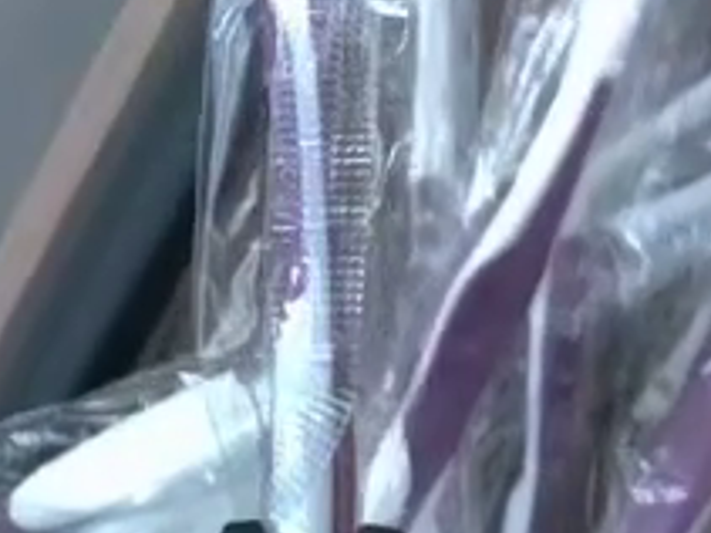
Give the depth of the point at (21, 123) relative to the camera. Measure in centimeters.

16.3 cm

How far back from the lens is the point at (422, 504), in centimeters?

13.3 cm

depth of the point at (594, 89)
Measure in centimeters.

13.5 cm

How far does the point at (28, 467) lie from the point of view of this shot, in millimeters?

177 mm

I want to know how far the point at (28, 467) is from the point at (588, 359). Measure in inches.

3.7 in

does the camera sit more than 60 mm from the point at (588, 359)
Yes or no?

yes

